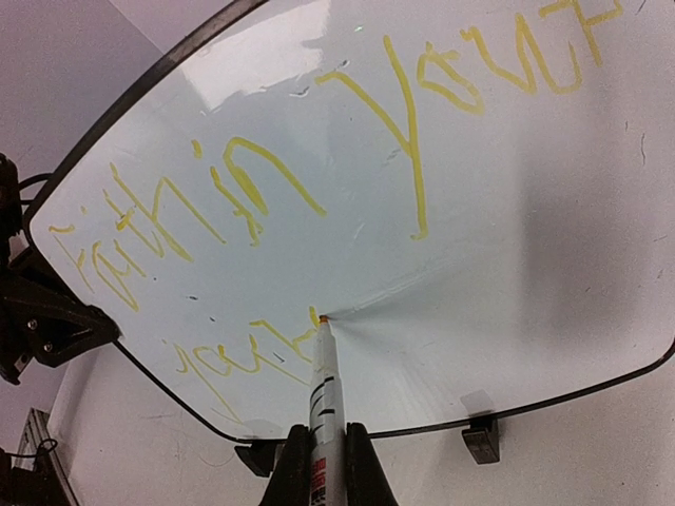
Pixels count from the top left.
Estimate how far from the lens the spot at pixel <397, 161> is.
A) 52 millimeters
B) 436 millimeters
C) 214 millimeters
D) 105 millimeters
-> D) 105 millimeters
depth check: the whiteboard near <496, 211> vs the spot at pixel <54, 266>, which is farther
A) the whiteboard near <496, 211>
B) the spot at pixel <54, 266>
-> B) the spot at pixel <54, 266>
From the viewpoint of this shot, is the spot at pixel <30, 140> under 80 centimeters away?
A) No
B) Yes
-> B) Yes
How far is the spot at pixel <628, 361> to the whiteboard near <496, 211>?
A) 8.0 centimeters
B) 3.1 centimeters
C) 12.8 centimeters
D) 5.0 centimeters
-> C) 12.8 centimeters
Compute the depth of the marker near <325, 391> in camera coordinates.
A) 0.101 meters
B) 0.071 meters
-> A) 0.101 meters
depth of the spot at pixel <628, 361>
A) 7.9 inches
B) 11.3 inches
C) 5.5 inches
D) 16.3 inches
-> C) 5.5 inches
